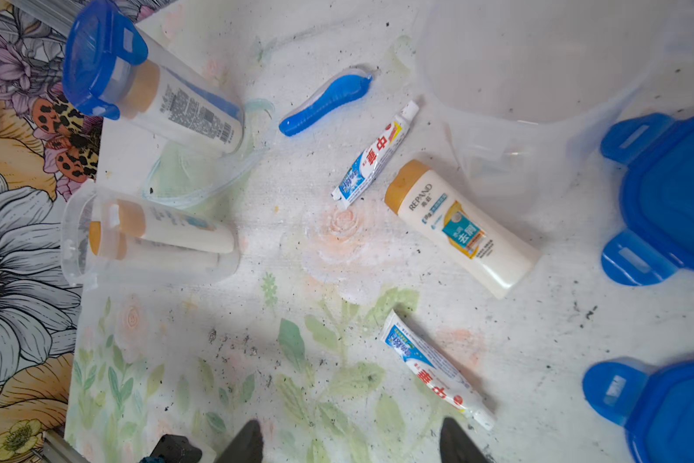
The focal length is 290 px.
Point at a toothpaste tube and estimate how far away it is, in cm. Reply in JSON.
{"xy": [422, 358], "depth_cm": 23.0}
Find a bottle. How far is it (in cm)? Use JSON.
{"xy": [427, 203], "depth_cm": 22.8}
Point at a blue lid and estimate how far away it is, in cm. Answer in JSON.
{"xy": [104, 45], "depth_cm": 23.3}
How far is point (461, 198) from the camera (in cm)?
22.0
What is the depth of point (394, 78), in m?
0.274
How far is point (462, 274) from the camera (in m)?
0.236
